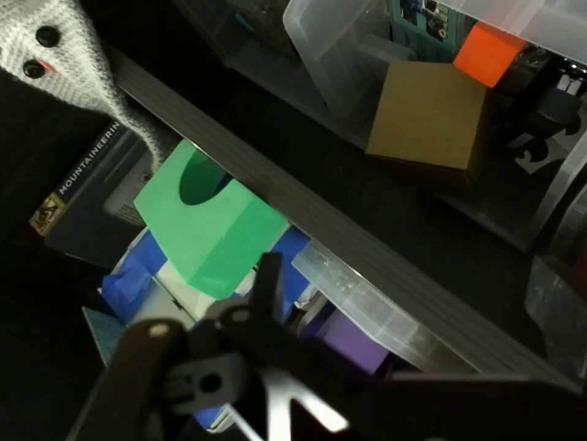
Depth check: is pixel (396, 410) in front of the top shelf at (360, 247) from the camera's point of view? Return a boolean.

True

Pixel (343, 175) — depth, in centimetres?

The camera is 68 cm from pixel (343, 175).

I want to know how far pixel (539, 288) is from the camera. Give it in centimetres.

Approximately 15 cm.

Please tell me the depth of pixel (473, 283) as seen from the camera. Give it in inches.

It's roughly 22 in from the lens.

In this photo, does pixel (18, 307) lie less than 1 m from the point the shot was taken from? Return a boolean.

True

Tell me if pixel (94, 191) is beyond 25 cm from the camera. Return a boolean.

True

